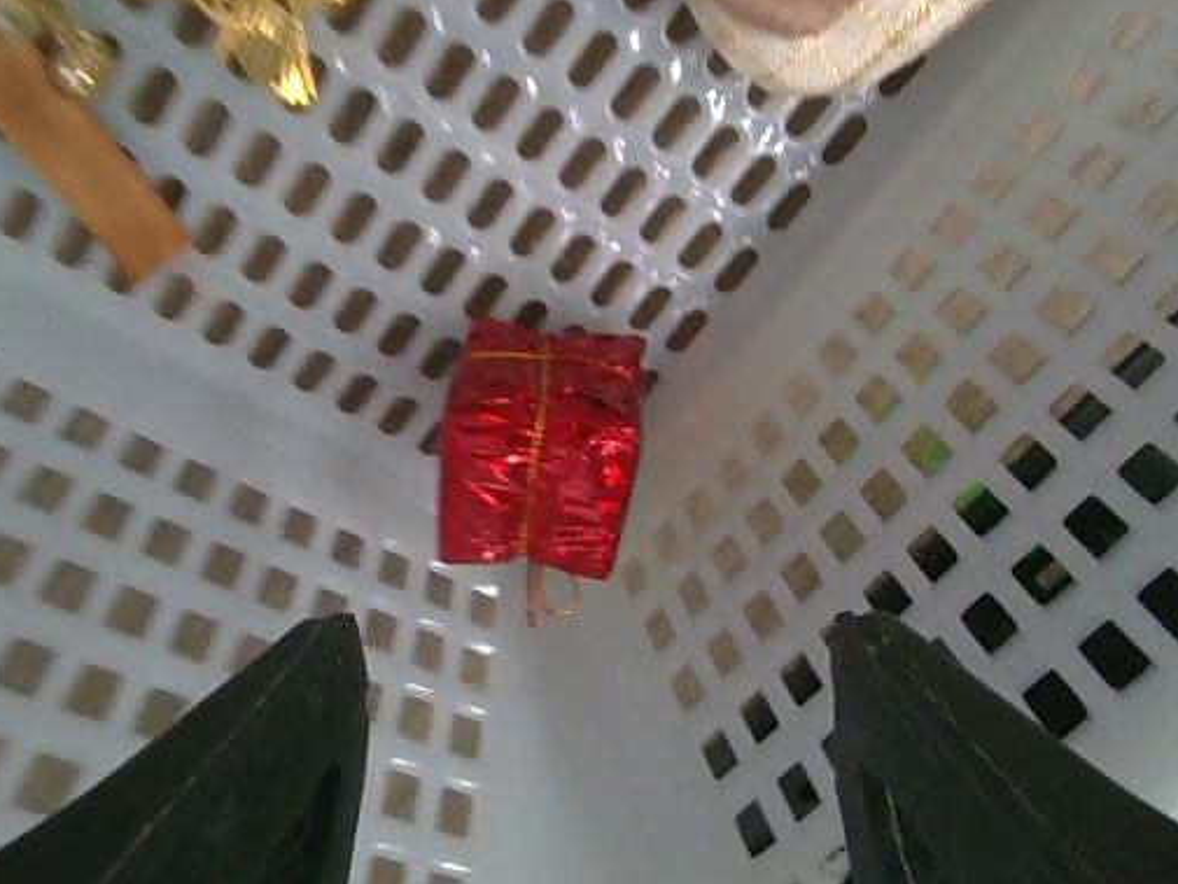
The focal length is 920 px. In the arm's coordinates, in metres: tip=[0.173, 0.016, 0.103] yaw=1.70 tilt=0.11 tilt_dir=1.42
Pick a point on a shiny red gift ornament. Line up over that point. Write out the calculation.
Shiny red gift ornament: at (540, 455)
Spot straight below the gripper: (555, 366)
Error right in the image ≈ -0.004 m
Error up in the image ≈ -0.012 m
Image right, in the arm's axes = (cos(yaw), sin(yaw)) = (cos(1.70), sin(1.70)) = (-0.129, 0.992)
Image up, in the arm's axes = (-sin(yaw), cos(yaw)) = (-0.992, -0.129)
Move = error right × image right + error up × image up = -0.004 × (-0.129, 0.992) + (-0.012) × (-0.992, -0.129) = (0.012, -0.002) m
Goal = tip + move = (0.173, 0.016) + (0.012, -0.002) = (0.185, 0.014) m
Length of the move = √(0.012² + (-0.002)²) = 0.012 m
Lined up already (within 0.02 m)? 0.012 < 0.02, so yes
